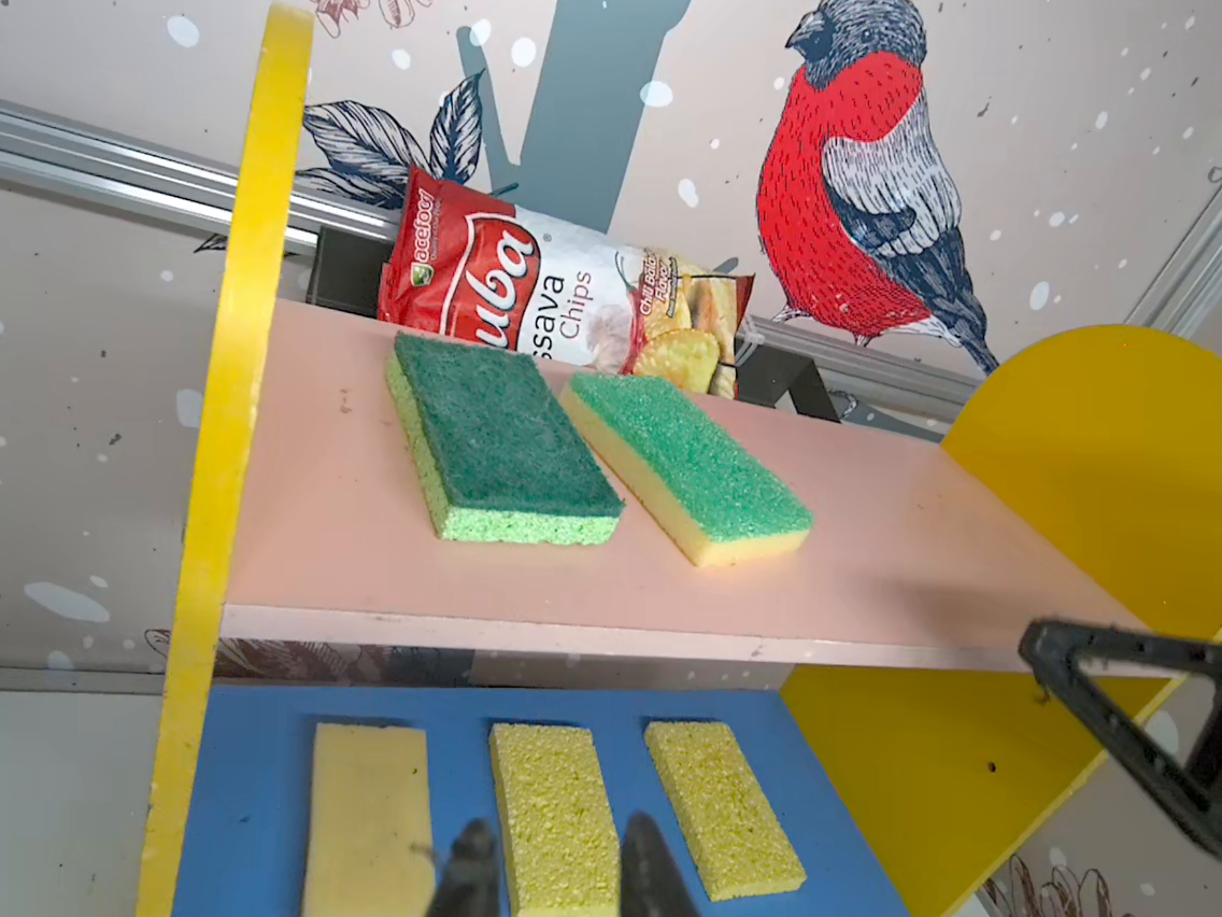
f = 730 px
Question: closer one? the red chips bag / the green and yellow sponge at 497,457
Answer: the green and yellow sponge

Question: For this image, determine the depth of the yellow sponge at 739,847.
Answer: 19.8 inches

